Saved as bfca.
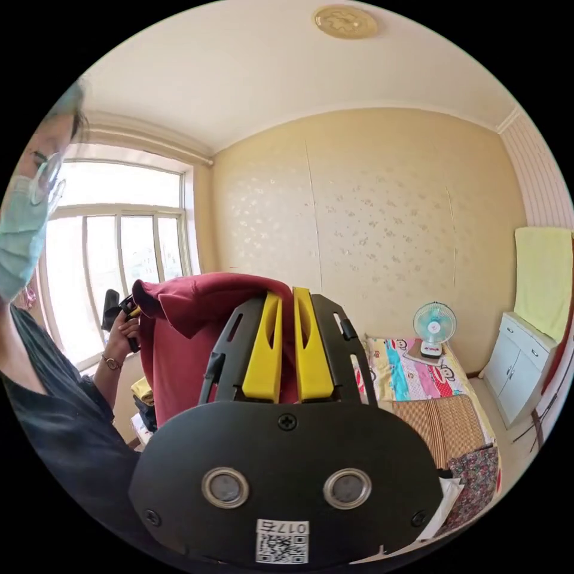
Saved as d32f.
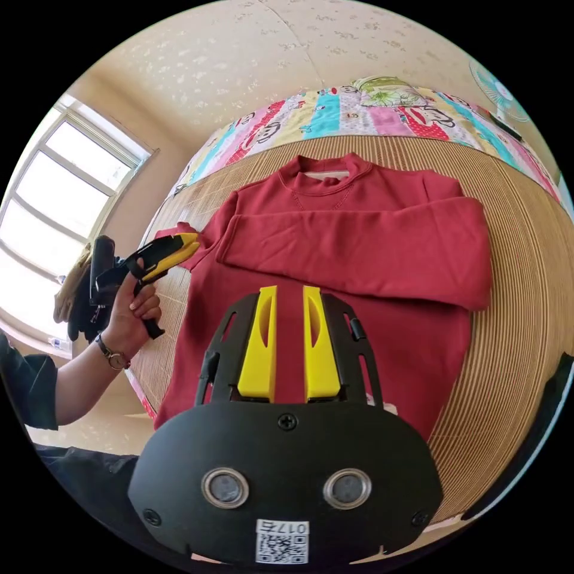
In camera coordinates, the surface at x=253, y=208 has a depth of 39 cm.
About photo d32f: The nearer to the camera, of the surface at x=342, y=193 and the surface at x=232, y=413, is the surface at x=232, y=413.
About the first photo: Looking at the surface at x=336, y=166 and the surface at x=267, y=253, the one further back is the surface at x=267, y=253.
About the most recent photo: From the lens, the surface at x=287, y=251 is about 30 cm away.
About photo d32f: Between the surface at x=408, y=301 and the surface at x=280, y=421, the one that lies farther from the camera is the surface at x=408, y=301.
